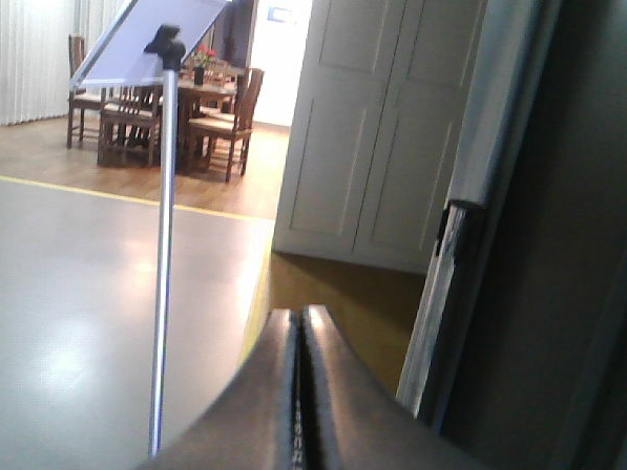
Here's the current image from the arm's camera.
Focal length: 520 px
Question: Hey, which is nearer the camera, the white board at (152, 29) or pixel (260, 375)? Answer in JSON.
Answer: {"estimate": "pixel (260, 375)"}

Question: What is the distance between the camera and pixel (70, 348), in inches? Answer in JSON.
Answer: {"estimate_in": 69.7}

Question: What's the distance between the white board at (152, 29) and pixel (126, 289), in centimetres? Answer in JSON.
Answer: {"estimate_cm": 164.6}

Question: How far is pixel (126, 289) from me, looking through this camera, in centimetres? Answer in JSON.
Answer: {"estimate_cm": 225.6}

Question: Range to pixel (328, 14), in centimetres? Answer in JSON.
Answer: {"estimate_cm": 268.2}

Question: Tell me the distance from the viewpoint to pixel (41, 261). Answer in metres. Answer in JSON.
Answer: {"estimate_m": 2.360}

